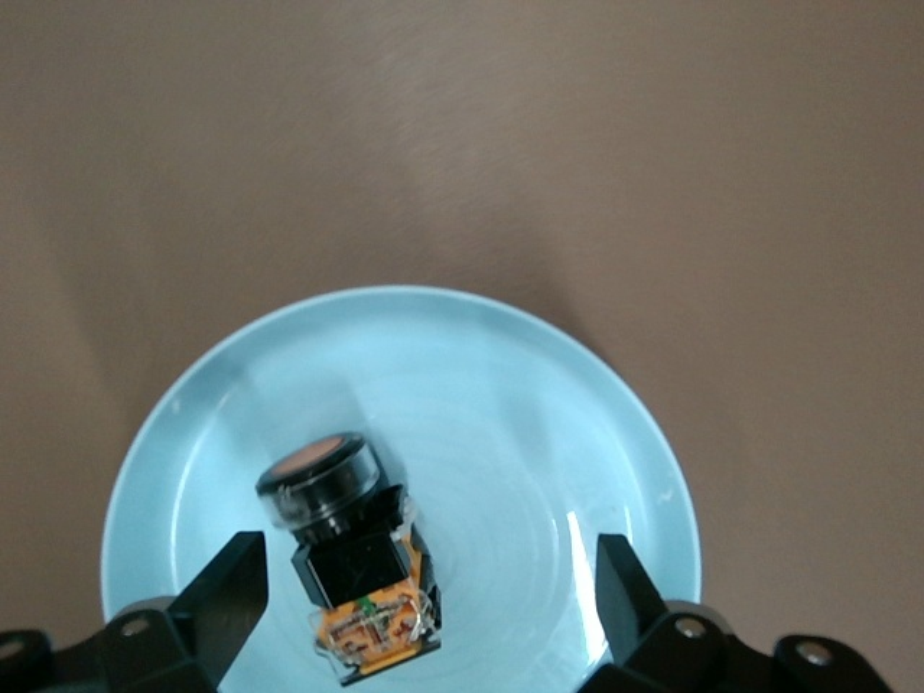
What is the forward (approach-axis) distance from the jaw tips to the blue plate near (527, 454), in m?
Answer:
Still 0.023 metres.
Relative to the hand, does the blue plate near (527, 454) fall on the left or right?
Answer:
Hmm, right.
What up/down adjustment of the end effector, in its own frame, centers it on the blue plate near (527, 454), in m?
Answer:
Move 0.027 metres up.
